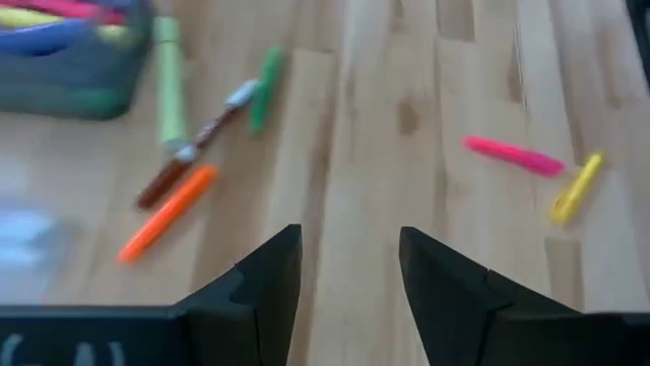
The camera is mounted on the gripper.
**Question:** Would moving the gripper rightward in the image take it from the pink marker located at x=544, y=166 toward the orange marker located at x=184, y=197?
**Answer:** no

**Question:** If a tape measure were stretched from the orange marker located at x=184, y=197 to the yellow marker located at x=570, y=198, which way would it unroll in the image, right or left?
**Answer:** right

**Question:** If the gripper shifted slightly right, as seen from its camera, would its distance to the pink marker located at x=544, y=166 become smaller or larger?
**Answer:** smaller

